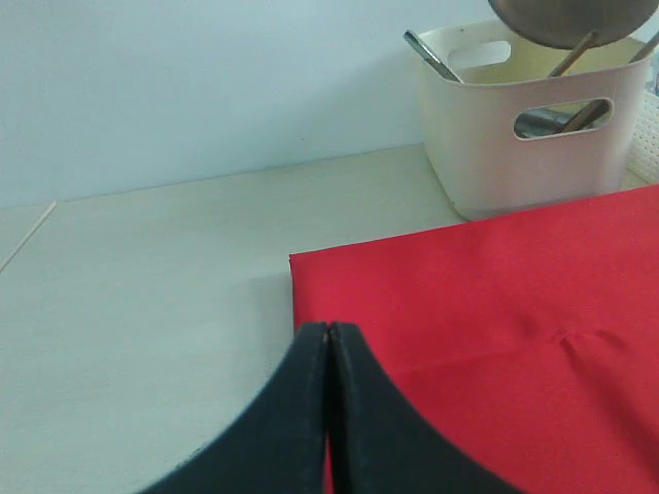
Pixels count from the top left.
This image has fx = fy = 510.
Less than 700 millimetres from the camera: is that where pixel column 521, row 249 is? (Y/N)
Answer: Y
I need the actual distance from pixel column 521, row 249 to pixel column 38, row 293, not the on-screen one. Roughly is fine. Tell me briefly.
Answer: Straight line: 444 millimetres.
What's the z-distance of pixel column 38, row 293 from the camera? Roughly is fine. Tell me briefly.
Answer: Pixel column 38, row 293 sits about 490 millimetres away.
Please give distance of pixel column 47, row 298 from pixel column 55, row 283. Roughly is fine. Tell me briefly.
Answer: Roughly 25 millimetres in a straight line.
